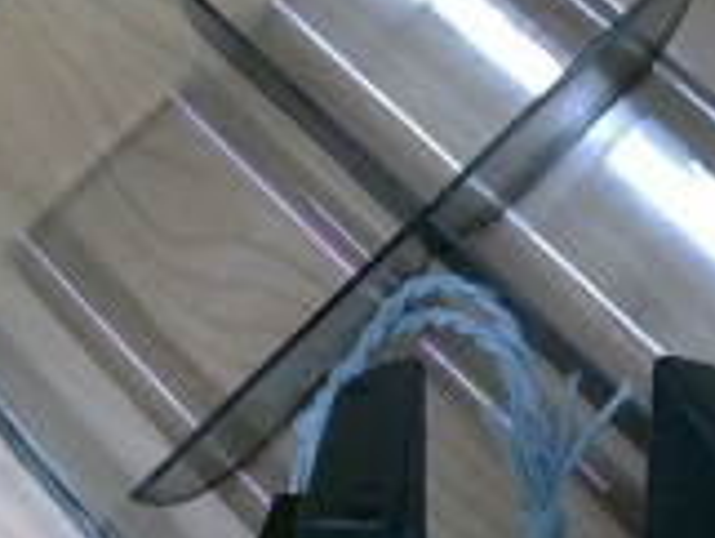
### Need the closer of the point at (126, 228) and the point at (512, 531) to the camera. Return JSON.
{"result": "point at (512, 531)"}

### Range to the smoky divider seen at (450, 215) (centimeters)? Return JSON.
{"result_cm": 15.3}

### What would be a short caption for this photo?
Gripper over a light blue cord in a divided clear container

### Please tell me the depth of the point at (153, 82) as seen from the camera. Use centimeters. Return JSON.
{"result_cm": 18.6}

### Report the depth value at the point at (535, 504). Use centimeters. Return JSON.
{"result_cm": 14.3}

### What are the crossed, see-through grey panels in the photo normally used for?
They are used to split a container into separate compartments.

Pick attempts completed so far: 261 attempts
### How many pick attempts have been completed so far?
So far, 261 pick attempts have been completed.

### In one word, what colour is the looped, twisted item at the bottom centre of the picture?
Blue

